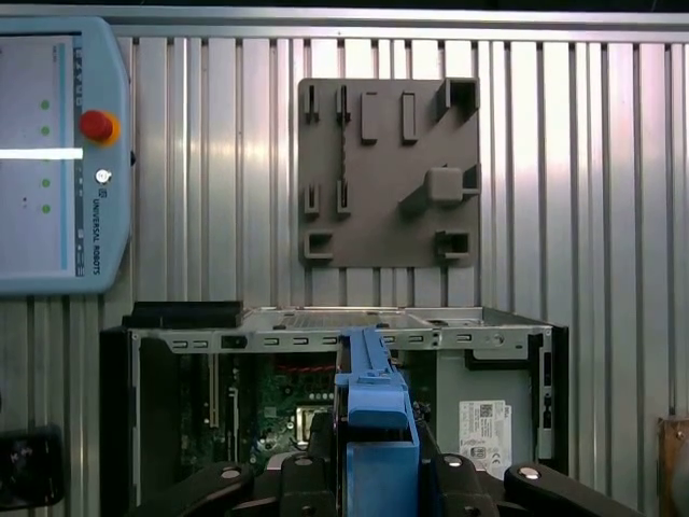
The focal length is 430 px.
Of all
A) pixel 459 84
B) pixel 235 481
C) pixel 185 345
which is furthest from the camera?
pixel 459 84

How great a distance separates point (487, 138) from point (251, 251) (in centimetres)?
30.7

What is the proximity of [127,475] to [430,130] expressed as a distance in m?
0.44

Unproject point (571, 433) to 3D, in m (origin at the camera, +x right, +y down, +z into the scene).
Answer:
(0.273, 0.203, 0.507)

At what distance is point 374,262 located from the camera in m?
0.49

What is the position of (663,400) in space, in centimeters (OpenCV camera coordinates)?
(38.9, 16.5, 51.2)

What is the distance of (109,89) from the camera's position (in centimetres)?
44.4

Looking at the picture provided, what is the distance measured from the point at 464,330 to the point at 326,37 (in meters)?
0.38

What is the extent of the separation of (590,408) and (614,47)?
43.6cm

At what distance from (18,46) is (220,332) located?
402mm

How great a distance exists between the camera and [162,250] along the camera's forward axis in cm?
48.5

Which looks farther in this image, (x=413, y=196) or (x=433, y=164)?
(x=433, y=164)

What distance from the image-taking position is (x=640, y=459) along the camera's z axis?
0.51 meters

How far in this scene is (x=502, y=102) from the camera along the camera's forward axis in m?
0.51

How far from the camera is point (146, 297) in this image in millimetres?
484

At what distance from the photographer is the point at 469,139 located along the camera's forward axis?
0.50m

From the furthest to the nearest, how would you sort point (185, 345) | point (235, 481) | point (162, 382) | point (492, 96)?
point (492, 96), point (162, 382), point (185, 345), point (235, 481)

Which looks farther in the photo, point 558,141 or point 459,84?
point 558,141

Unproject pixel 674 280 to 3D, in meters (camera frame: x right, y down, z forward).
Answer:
(0.403, 0.020, 0.513)

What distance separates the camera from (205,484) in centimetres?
10.1

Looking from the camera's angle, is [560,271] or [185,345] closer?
[185,345]

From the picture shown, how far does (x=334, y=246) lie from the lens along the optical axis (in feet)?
1.59

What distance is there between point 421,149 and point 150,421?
1.277ft
